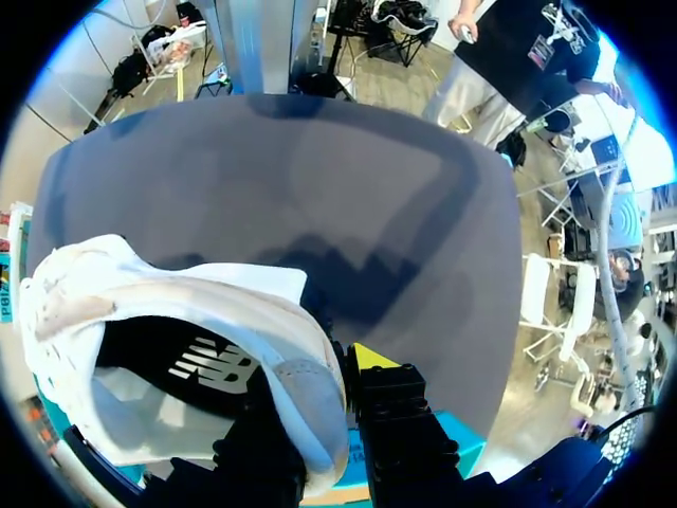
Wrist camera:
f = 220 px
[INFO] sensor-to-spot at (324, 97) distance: 36.8 cm
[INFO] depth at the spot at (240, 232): 32.5 cm
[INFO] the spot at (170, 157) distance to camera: 30.6 cm
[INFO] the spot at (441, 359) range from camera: 37.2 cm
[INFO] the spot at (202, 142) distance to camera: 31.9 cm
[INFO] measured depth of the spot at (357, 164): 36.7 cm
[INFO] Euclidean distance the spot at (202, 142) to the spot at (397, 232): 39.5 cm
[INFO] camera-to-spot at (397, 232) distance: 37.1 cm
